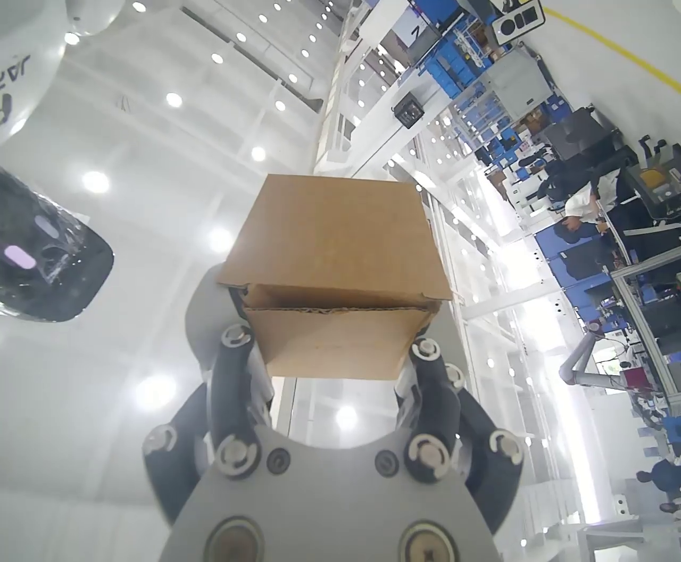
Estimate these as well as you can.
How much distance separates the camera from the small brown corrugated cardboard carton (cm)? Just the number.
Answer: 9
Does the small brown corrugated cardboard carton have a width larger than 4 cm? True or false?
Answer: True
